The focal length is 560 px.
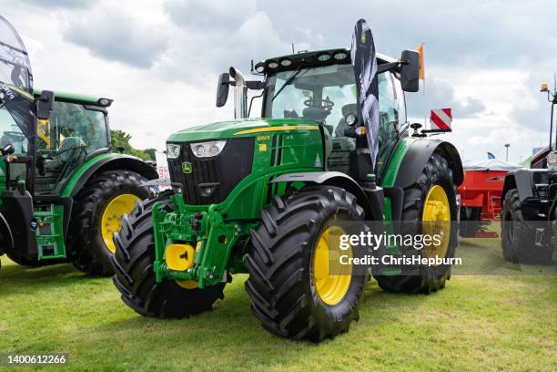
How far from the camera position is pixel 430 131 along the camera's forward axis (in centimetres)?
710

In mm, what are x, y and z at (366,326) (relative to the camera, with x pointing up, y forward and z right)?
(-1197, 4770, 748)

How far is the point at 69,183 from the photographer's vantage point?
7457 mm

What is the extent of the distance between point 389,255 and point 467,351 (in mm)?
1653

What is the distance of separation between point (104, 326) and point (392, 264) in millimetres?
2853

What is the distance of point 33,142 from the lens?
6750 mm

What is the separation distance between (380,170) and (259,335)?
2331 mm

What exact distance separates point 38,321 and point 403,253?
3657 mm

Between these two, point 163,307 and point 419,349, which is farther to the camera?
point 163,307

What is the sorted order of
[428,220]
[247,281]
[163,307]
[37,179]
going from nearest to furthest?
[247,281] → [163,307] → [428,220] → [37,179]

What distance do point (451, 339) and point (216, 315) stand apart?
2086 mm

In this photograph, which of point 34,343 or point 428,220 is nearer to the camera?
point 34,343

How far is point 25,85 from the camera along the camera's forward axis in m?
6.59

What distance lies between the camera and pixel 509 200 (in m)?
8.25

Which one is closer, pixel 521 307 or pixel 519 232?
pixel 521 307

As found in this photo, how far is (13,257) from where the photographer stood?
7.71m

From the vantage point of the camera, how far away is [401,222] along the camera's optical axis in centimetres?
579

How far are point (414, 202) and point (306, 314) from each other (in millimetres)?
2234

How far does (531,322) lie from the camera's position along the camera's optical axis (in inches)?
194

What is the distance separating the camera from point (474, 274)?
7.27 meters

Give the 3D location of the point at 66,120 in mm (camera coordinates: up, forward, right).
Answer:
(909, 7828, -2956)

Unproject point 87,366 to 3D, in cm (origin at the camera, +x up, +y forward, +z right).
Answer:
(-125, 389, -132)

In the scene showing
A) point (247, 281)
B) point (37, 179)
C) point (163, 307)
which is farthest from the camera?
point (37, 179)
